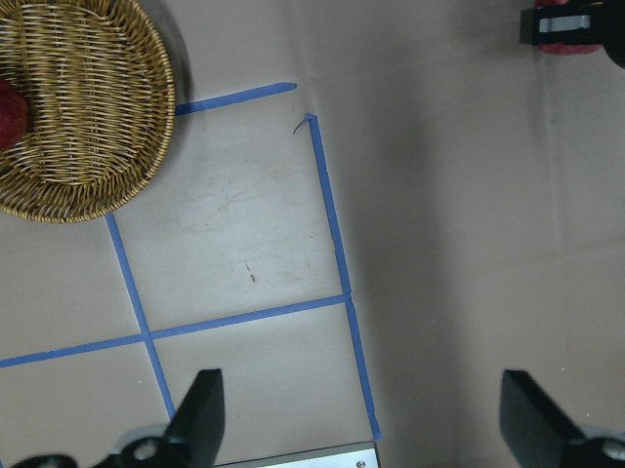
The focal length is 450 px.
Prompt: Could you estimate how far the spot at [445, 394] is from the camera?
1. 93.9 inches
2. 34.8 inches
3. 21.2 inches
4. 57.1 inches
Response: 3

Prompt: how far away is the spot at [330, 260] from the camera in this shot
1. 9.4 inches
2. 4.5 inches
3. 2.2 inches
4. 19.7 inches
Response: 4

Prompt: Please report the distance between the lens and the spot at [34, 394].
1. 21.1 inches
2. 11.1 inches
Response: 1

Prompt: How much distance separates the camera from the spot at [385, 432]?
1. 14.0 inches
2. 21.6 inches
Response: 2

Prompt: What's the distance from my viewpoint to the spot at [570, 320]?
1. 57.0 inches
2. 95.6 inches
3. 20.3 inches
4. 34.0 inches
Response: 3

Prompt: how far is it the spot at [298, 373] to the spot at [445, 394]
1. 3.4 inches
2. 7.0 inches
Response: 2

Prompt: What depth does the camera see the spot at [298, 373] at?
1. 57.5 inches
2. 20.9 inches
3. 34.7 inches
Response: 2

